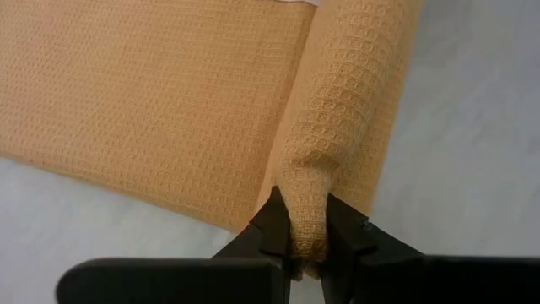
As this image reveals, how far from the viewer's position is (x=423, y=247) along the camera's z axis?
0.116m

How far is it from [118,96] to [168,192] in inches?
2.50

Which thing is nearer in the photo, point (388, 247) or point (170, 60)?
point (388, 247)

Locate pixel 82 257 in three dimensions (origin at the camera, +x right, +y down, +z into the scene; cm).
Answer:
(-9.3, 5.0, 13.3)

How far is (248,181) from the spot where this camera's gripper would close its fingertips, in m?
0.032

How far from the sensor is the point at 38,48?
161 mm

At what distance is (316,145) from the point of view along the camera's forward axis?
9.7 cm

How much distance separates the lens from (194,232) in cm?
13.1

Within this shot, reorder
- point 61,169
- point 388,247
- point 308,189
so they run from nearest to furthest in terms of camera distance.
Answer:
point 388,247 → point 308,189 → point 61,169

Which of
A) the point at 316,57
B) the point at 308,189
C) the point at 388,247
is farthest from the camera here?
the point at 316,57

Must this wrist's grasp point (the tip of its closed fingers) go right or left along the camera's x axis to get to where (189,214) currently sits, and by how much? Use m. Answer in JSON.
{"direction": "left", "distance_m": 0.050}

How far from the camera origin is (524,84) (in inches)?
5.05

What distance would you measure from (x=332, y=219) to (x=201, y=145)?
8.6cm

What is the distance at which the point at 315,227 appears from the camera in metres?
0.078

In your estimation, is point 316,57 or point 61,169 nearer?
point 316,57

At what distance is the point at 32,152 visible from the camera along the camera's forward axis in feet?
0.481

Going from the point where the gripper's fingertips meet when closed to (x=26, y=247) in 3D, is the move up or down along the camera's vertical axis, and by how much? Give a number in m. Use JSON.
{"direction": "down", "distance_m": 0.028}

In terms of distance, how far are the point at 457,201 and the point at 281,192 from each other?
8.3cm

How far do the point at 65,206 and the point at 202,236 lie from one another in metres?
0.076

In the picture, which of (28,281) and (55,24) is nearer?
(28,281)

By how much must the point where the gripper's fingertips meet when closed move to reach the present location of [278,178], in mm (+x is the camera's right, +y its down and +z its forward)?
(-8, -11, -10)

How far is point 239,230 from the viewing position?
0.126 m

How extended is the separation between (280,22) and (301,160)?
95mm

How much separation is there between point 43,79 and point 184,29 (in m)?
0.086

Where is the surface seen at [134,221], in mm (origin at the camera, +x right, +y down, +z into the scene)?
(-69, 33, 135)

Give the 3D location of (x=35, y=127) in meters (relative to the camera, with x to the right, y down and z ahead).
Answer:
(-0.132, -0.016, 0.150)

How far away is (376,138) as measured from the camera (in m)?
0.127
